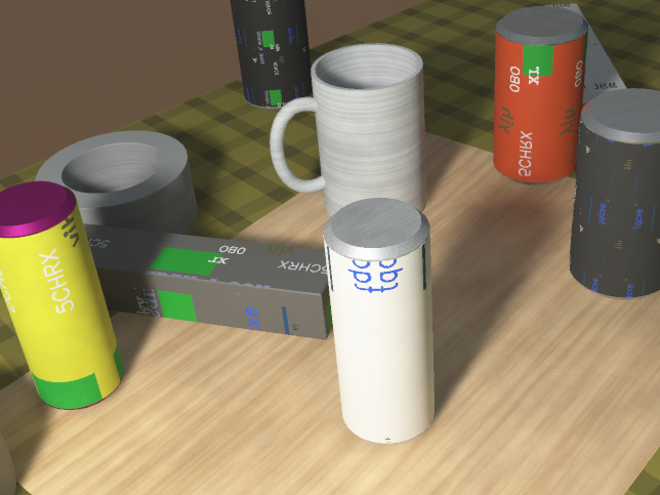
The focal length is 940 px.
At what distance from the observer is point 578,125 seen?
0.713m

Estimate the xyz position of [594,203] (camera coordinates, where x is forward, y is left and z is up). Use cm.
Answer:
(57.6, -16.2, 2.7)

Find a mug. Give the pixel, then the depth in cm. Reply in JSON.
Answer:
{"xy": [362, 127], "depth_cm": 64.8}

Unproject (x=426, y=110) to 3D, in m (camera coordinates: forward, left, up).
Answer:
(0.849, -0.087, 0.124)

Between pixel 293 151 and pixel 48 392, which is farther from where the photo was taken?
pixel 293 151

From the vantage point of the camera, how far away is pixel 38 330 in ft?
1.728

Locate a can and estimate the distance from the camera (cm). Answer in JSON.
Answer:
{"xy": [382, 318], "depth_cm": 46.6}

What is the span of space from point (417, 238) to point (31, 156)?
7.137 ft

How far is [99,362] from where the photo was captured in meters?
0.554

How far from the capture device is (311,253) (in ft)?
2.019

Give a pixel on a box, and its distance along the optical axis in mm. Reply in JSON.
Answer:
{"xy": [213, 280], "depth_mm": 600}

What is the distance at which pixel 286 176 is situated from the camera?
690mm

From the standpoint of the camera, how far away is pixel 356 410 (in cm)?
51.2

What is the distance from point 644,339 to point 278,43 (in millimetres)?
424

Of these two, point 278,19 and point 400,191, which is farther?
point 278,19

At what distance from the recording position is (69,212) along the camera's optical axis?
504 mm

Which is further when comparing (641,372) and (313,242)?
(313,242)

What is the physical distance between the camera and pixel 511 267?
646mm

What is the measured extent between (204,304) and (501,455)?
0.217 m

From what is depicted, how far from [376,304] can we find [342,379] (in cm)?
6.7
